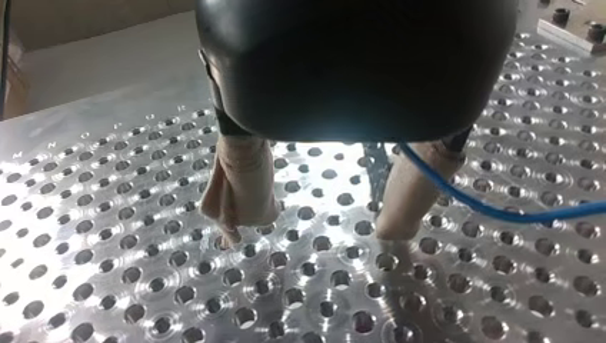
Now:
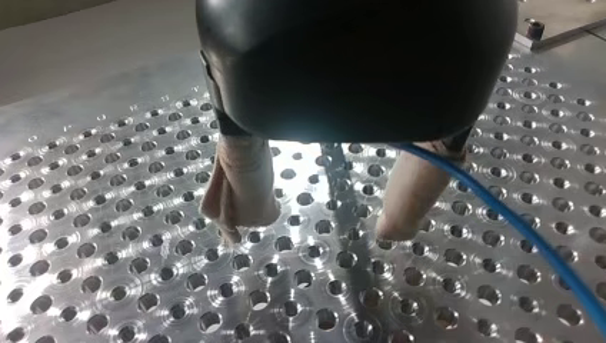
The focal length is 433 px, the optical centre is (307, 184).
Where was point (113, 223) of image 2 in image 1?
[156, 217]
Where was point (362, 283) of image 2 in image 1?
[403, 287]
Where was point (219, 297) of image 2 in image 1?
[255, 294]
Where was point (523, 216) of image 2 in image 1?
[581, 224]
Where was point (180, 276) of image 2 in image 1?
[217, 271]
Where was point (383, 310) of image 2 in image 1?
[425, 317]
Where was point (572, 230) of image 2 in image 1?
out of view
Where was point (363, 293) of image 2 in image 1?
[404, 298]
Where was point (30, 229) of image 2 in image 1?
[78, 219]
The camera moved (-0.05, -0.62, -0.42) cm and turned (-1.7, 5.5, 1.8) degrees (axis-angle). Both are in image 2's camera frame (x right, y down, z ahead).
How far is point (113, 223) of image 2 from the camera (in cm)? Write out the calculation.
Match in image 1: (156, 217)
Lens distortion: small
With the camera's turn undone = (156, 217) rotated by (1.7, -5.5, -1.8) degrees = (109, 211)
Parallax in y = 211 − 223 = -12 px
Pixels from centre = 211 − 184 = 27 px
Depth = (focal length × move down − pixels from centre × move ahead) ÷ parallax = (433 × (-0.62) − 27 × (-0.42)) ÷ (-12) = (-268.46 − (-11.34)) ÷ (-12) = -257.12 ÷ (-12) = 21.4 cm
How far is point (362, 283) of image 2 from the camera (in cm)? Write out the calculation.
Match in image 1: (403, 287)
Lens distortion: small
With the camera's turn undone = (403, 287) rotated by (1.7, -5.5, -1.8) degrees = (363, 270)
Parallax in y = 270 − 283 = -13 px
Pixels from centre = 270 − 184 = 86 px
Depth = (focal length × move down − pixels from centre × move ahead) ÷ parallax = (433 × (-0.62) − 86 × (-0.42)) ÷ (-13) = (-268.46 − (-36.12)) ÷ (-13) = -232.34 ÷ (-13) = 17.9 cm
